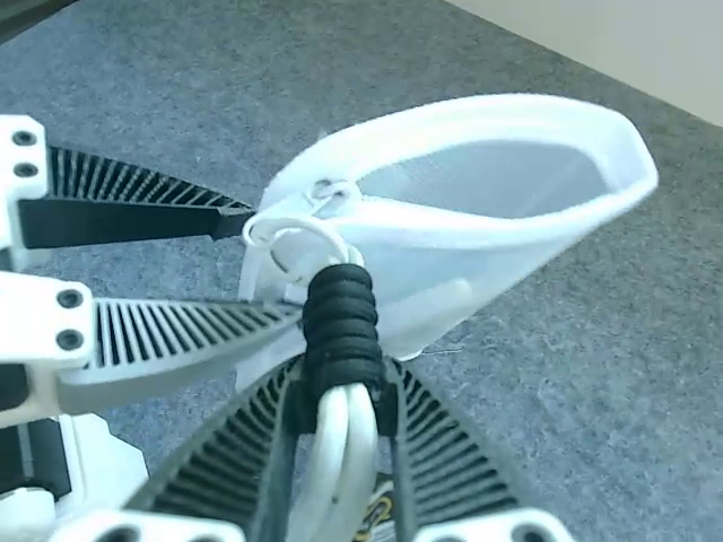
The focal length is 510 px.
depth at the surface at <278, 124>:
18.0 inches
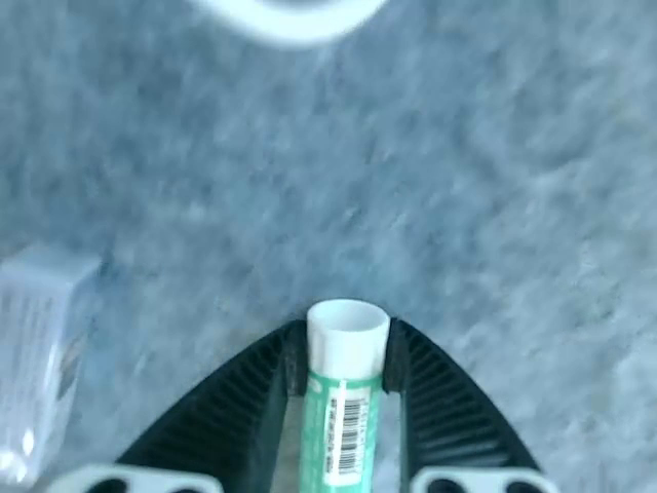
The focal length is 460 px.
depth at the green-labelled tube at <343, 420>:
4.3 inches
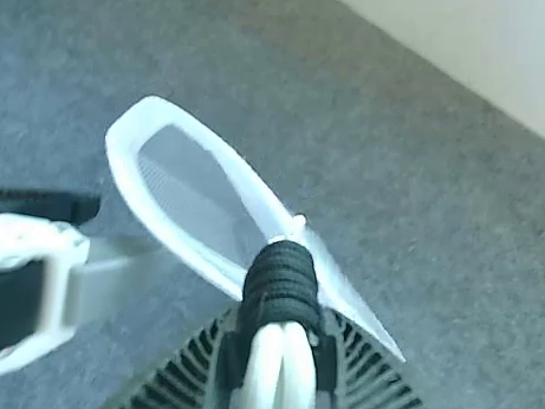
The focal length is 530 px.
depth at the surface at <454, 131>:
18.9 inches
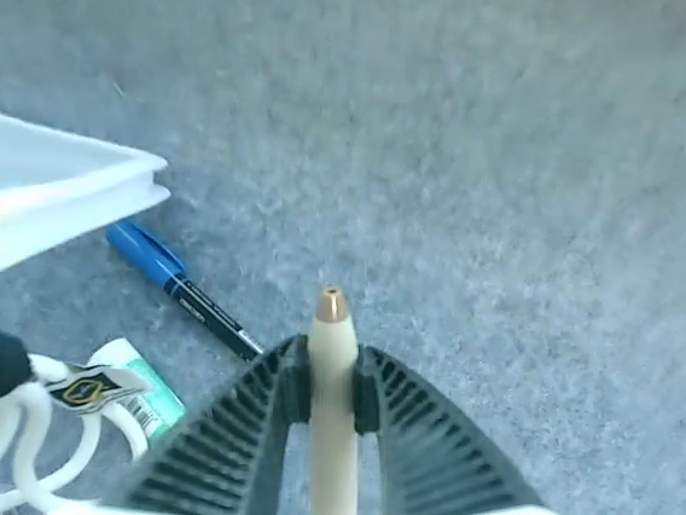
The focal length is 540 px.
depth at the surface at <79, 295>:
10.1 inches
